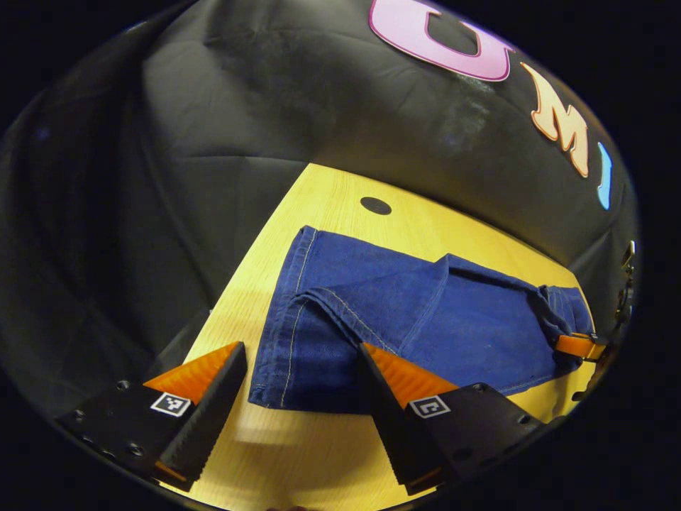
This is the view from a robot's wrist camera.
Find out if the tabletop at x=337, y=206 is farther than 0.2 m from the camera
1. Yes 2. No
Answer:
1.
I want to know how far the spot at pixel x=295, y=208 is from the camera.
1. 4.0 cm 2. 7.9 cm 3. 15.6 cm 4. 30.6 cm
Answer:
4.
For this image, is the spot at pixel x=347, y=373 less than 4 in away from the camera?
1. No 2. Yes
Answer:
1.
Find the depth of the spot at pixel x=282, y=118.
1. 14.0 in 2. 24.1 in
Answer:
1.
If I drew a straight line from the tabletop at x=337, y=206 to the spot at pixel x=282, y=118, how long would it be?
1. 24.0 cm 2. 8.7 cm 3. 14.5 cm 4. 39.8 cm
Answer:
1.
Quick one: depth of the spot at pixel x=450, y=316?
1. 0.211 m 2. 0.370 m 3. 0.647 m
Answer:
1.
